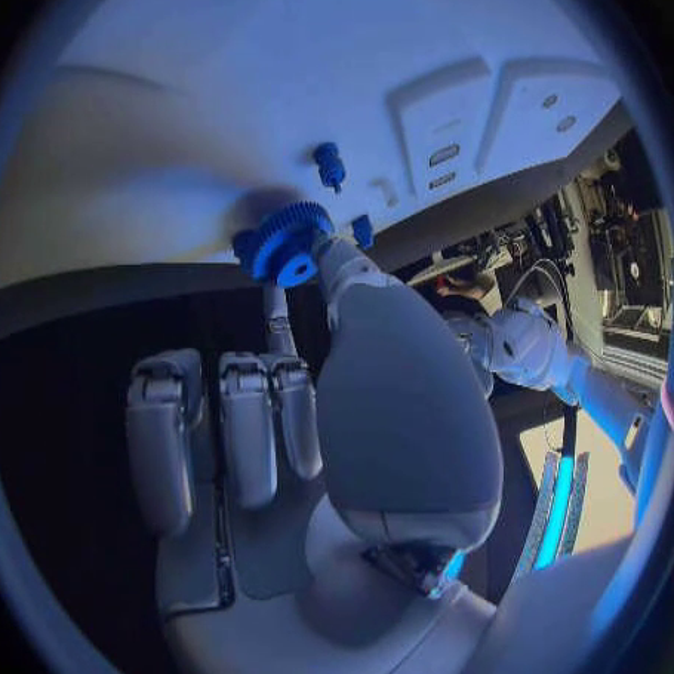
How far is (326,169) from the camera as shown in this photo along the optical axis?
0.086 meters

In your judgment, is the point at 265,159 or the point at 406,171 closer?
the point at 265,159

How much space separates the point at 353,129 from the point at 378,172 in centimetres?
4.7

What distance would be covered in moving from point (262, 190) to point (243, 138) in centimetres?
3.6

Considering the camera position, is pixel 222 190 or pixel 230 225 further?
pixel 230 225

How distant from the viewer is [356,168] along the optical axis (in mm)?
108

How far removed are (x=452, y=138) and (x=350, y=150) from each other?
6.4 cm

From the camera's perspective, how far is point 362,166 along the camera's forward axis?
0.109 metres

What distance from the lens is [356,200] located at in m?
0.147

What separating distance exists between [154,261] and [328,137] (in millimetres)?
133

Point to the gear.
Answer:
[288,243]

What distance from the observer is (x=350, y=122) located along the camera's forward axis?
73mm

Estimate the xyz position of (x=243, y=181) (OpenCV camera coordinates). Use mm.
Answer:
(-48, -65, 84)

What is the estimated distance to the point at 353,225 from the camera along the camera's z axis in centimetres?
18.3

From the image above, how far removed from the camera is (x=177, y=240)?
97mm

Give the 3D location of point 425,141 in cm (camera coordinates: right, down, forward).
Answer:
(5.2, -8.9, 8.7)

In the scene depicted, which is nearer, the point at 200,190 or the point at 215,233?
the point at 200,190

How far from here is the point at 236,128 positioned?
0.055 m
